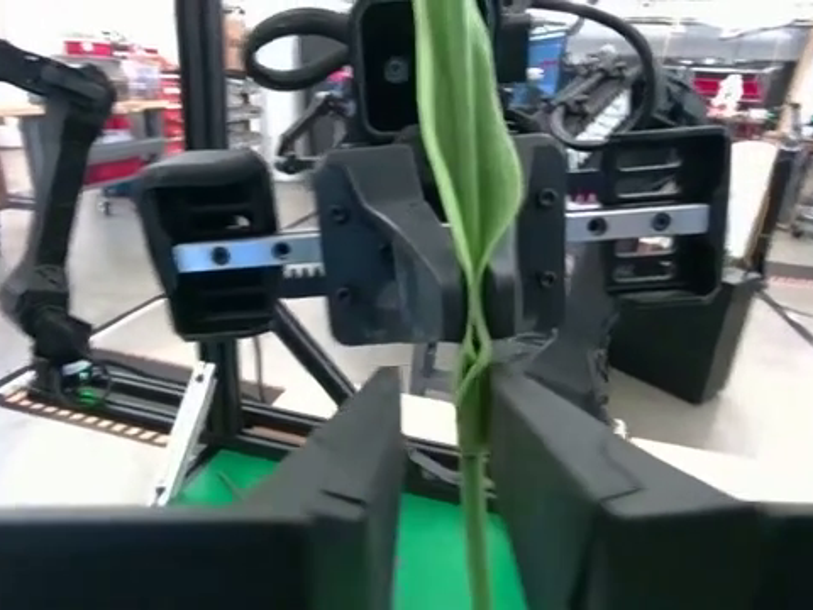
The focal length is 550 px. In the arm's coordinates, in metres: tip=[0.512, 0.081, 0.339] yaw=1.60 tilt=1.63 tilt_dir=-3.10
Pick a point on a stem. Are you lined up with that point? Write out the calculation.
Stem: pixel (470, 422)
Spot straight below the gripper: (431, 394)
Gap right in the picture ≈ 0.007 m
Gap up in the picture ≈ -0.006 m
Picture right, in the arm's axes = (cos(yaw), sin(yaw)) = (cos(1.60), sin(1.60)) = (-0.029, 1.000)
Picture up, in the arm's axes = (-sin(yaw), cos(yaw)) = (-1.000, -0.029)
Move = gap right · picture right + gap up · picture up = 0.007 · (-0.029, 1.000) + (-0.006) · (-1.000, -0.029) = (0.006, 0.007) m
Goal = tip + move = (0.512, 0.081) + (0.006, 0.007) = (0.518, 0.088) m
Length of the move = √(0.006² + 0.007²) = 0.009 m
Lined up (within 0.02 m)? 0.009 < 0.02, so yes
